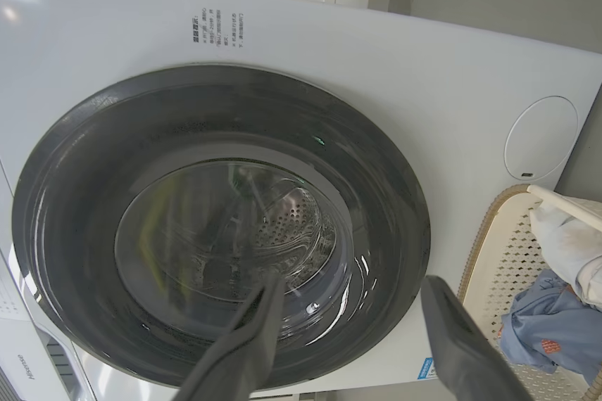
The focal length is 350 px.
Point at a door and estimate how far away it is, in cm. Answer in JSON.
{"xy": [67, 187], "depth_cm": 33.5}
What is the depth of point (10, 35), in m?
0.29
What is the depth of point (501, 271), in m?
0.50
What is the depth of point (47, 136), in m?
0.30
